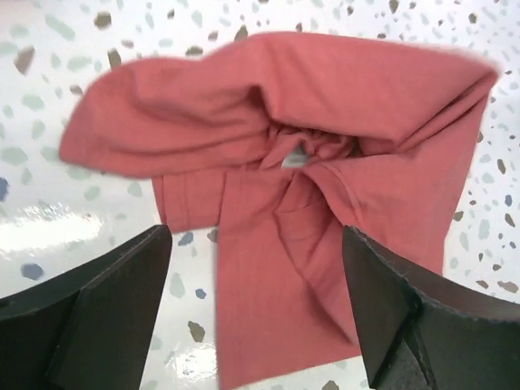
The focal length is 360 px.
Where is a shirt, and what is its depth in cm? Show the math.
Position in the image: (287, 135)
Edges: (261, 34), (333, 362)
Apparent span = √((333 - 261)² + (362 - 34)²) = 336 px
True span ≈ 31.1 cm
Distance from the camera = focal length × true span / apparent span = 360 × 31.1 / 336 = 33.3 cm
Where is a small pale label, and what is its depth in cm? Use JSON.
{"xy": [294, 158], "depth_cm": 36.0}
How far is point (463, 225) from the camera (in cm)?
41.8
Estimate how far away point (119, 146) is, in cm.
31.1
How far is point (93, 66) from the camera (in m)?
0.330
